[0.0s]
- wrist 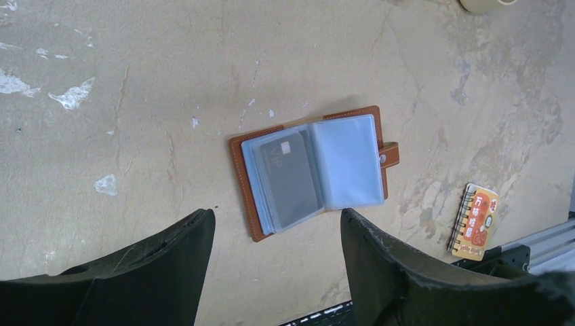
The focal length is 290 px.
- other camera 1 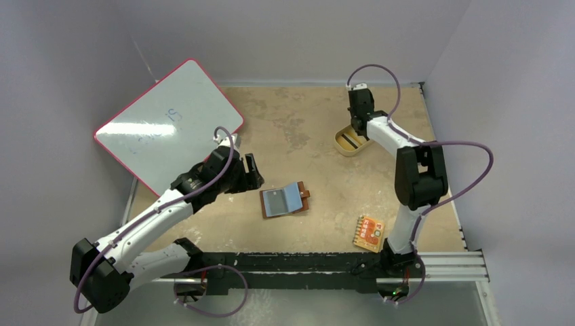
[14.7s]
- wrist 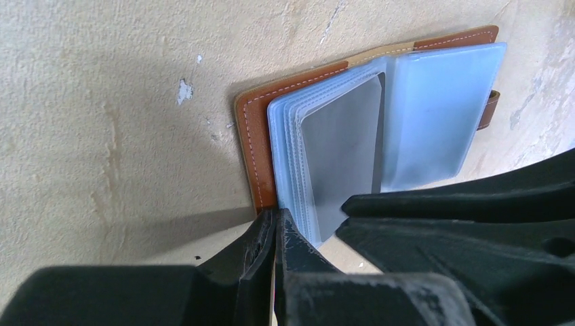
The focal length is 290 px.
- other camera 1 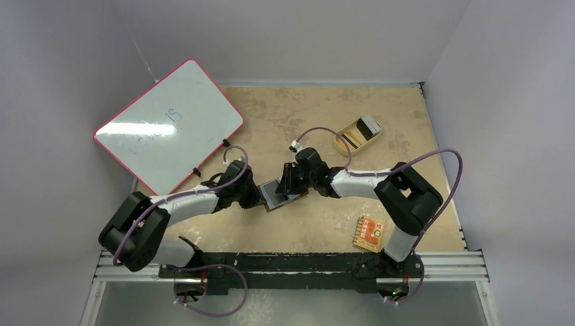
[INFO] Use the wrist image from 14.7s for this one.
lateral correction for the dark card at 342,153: right
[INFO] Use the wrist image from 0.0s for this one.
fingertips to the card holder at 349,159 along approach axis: 0.121 metres
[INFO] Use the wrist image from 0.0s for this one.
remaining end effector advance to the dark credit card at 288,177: 0.100 metres
